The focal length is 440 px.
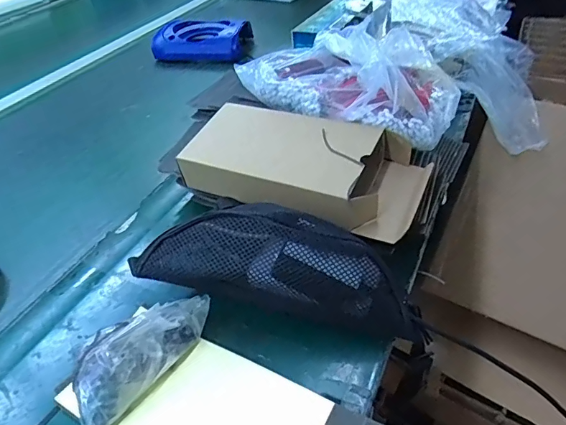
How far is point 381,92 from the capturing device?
1.692ft

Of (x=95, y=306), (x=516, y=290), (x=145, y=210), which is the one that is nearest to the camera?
(x=95, y=306)

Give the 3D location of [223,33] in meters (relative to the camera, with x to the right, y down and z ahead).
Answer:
(-0.134, -0.404, 0.985)

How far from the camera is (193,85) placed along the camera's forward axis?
977 millimetres

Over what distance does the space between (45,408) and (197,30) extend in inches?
34.67

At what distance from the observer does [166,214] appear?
0.623 metres

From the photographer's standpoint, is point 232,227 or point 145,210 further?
point 145,210

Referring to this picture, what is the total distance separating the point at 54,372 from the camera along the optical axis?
0.445m

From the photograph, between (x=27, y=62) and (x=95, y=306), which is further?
(x=27, y=62)

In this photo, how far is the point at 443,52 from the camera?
66.3 centimetres

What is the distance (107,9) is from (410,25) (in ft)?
4.606

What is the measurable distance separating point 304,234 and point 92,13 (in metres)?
1.659

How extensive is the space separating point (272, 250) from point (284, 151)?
153mm

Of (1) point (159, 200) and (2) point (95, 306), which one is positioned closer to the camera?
(2) point (95, 306)

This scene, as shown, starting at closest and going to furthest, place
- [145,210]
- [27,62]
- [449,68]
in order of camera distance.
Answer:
[145,210], [449,68], [27,62]

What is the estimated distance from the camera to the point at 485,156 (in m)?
0.795

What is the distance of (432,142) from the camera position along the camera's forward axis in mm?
528

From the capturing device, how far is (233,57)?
0.978 meters

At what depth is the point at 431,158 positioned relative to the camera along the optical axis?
1.812ft

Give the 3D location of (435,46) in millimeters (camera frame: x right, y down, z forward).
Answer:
(236, -257, 674)

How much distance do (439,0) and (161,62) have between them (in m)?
0.609

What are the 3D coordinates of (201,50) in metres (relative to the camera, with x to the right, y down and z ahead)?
(-0.185, -0.368, 0.993)

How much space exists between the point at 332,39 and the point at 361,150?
18.2 centimetres
